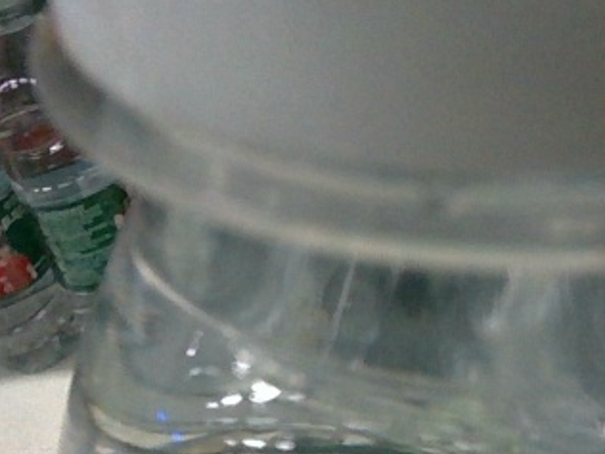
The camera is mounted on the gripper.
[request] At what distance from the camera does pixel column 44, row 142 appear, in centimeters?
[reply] 36.9
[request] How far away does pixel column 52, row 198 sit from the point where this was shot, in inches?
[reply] 14.9
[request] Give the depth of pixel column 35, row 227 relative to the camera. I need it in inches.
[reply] 16.3
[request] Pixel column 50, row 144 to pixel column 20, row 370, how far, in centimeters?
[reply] 15.9
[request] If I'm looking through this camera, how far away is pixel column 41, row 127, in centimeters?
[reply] 36.7
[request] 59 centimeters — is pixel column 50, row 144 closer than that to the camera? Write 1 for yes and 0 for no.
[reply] 1
